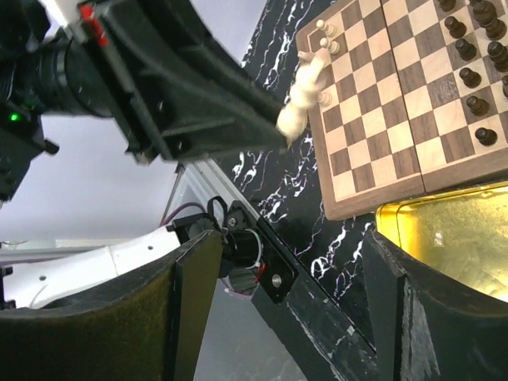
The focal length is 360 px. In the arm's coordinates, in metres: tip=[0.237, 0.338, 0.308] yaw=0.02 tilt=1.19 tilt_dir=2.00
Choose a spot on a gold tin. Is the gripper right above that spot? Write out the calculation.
Gold tin: pixel (487, 232)
Going straight down, the gripper lands at: (499, 242)
Offset right in the picture ~ -0.011 m
Offset up in the picture ~ 0.010 m
Picture right, in the arm's axes = (cos(yaw), sin(yaw)) = (cos(0.02), sin(0.02)) = (1.000, 0.020)
Picture up, in the arm's axes = (-sin(yaw), cos(yaw)) = (-0.020, 1.000)
Move = offset right * picture right + offset up * picture up = -0.011 * (1.000, 0.020) + 0.010 * (-0.020, 1.000) = (-0.011, 0.010) m
Target = tip + move = (0.237, 0.338) + (-0.011, 0.010) = (0.226, 0.348) m
Length of the move = sqrt((-0.011)**2 + 0.010**2) = 0.015 m
Lined up (within 0.02 m)? 0.015 < 0.02, so yes
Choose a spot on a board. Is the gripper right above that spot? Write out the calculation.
Board: pixel (399, 150)
Going straight down, the gripper lands at: (499, 242)
Offset right in the picture ~ -0.091 m
Offset up in the picture ~ 0.106 m
Picture right, in the arm's axes = (cos(yaw), sin(yaw)) = (cos(0.02), sin(0.02)) = (1.000, 0.020)
Picture up, in the arm's axes = (-sin(yaw), cos(yaw)) = (-0.020, 1.000)
Move = offset right * picture right + offset up * picture up = -0.091 * (1.000, 0.020) + 0.106 * (-0.020, 1.000) = (-0.093, 0.104) m
Target = tip + move = (0.237, 0.338) + (-0.093, 0.104) = (0.144, 0.442) m
Length of the move = sqrt((-0.093)**2 + 0.104**2) = 0.140 m
Lined up (within 0.02 m)? 0.140 >= 0.02, so no
